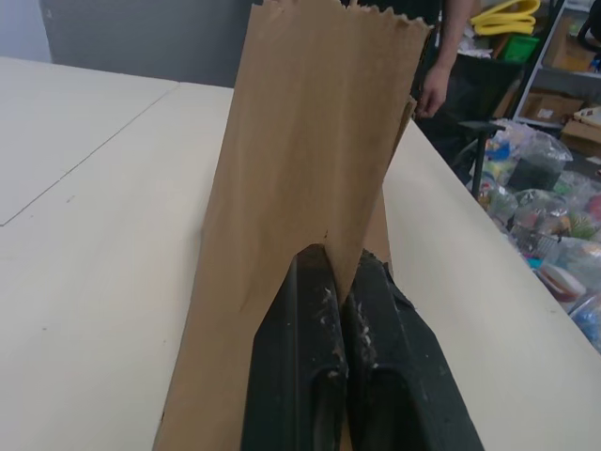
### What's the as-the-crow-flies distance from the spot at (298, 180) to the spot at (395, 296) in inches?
About 2.0 inches.

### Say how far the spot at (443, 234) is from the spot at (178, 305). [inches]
About 9.1 inches.

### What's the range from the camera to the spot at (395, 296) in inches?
About 2.6 inches.

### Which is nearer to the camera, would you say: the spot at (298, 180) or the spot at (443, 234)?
The spot at (298, 180).

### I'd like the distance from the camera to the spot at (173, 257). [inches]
About 9.9 inches.

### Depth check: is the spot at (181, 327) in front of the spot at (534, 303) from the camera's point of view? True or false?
True.

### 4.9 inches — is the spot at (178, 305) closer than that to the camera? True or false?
False.

